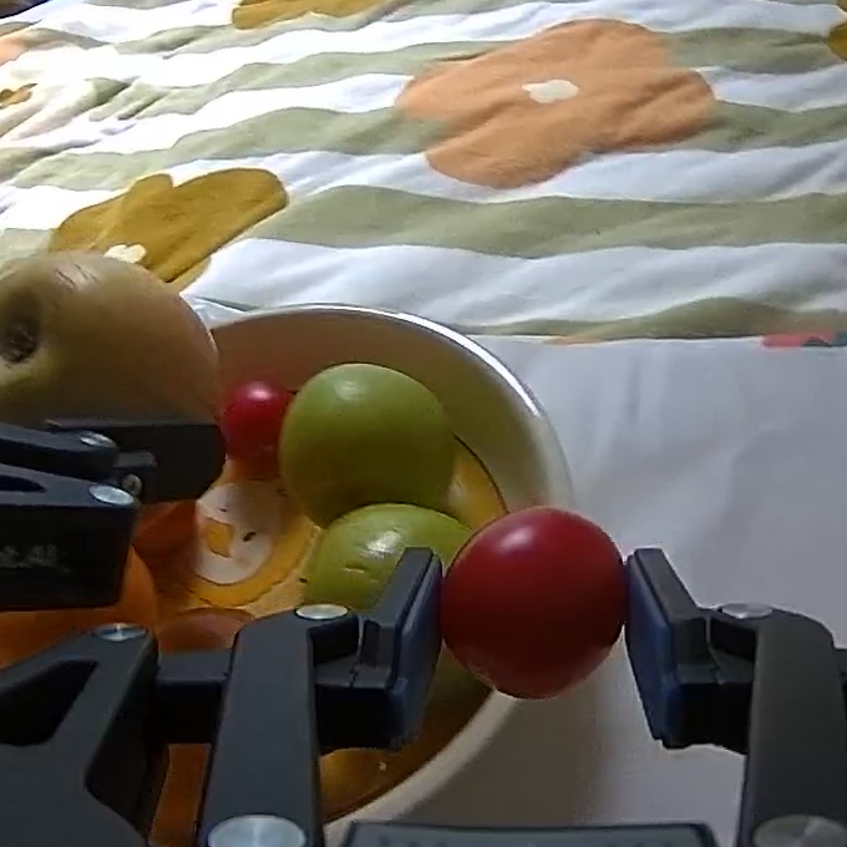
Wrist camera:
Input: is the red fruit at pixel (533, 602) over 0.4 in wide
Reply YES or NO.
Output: YES
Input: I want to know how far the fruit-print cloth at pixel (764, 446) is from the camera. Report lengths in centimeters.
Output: 29.6 cm, roughly.
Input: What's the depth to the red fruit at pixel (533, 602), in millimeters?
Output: Close to 132 mm.
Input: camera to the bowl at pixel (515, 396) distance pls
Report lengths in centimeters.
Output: It's roughly 27.9 cm from the lens.
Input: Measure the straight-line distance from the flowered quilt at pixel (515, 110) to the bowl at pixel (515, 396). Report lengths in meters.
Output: Approximately 0.581 m.
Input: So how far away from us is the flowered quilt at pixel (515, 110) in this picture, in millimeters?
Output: About 813 mm from the camera.
